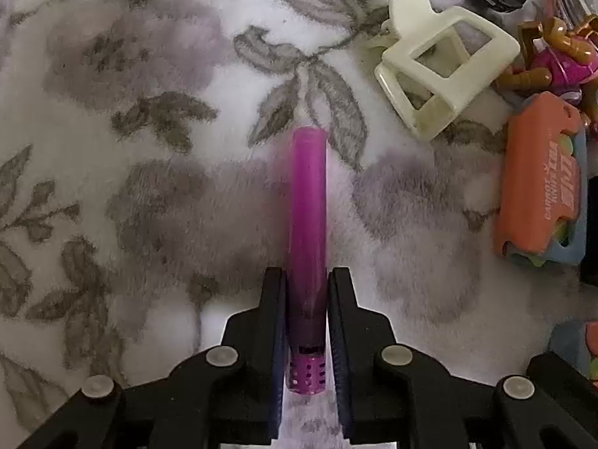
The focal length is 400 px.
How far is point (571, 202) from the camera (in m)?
0.127
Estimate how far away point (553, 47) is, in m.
0.142
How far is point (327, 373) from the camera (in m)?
0.118
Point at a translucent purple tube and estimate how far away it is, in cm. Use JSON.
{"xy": [309, 200], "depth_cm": 11.6}
